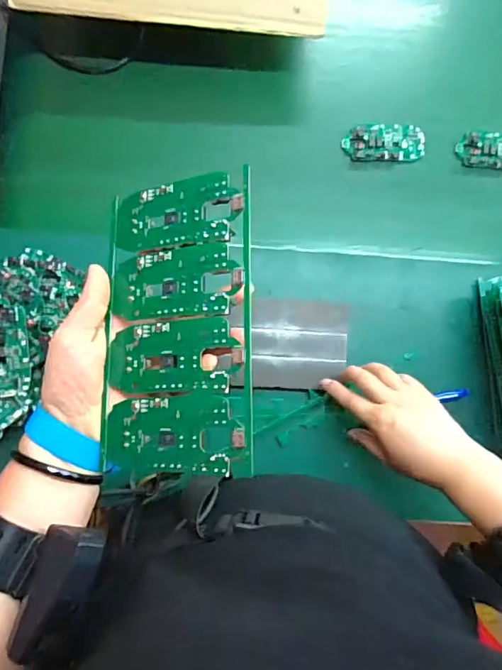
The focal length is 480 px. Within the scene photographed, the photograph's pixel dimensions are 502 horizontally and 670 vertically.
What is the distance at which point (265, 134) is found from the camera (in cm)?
57.5

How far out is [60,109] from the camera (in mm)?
576

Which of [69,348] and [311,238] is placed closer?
[69,348]

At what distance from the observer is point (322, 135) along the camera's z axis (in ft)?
1.868

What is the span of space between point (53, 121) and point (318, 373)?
439 mm

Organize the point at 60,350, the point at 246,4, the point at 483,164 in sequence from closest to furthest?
the point at 60,350 < the point at 246,4 < the point at 483,164

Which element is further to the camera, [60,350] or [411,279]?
[411,279]

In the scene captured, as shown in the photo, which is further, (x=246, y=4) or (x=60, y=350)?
(x=246, y=4)

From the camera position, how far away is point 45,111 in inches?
22.55

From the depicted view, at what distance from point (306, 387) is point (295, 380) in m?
0.015

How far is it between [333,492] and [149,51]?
0.544 m

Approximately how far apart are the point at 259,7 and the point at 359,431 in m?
0.460

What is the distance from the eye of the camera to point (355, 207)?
0.562 metres

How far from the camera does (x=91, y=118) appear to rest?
58.6 cm

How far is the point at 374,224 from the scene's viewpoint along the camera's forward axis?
1.846 feet

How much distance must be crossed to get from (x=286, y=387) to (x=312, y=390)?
29 mm

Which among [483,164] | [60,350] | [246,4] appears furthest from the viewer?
[483,164]

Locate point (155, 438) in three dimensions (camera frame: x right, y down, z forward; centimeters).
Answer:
(-6.0, 6.4, 29.7)

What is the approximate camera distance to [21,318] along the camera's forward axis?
1.555 feet

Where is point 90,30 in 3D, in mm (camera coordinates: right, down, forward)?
(-187, -355, 555)

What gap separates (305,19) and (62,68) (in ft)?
0.958

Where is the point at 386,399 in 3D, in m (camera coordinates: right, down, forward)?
(0.129, 0.062, 0.451)

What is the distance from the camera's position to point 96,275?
319mm
